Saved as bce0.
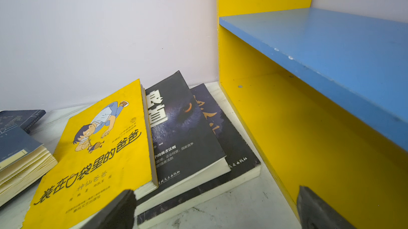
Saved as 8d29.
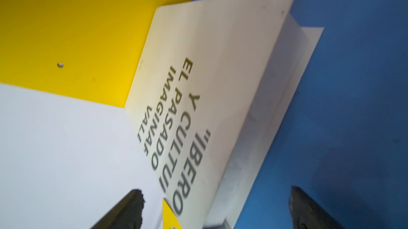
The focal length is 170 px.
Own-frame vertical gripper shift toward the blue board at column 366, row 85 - up
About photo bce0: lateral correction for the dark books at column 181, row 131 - left
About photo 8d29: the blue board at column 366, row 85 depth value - 3.7 inches
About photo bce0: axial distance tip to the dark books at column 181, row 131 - 4.6 inches
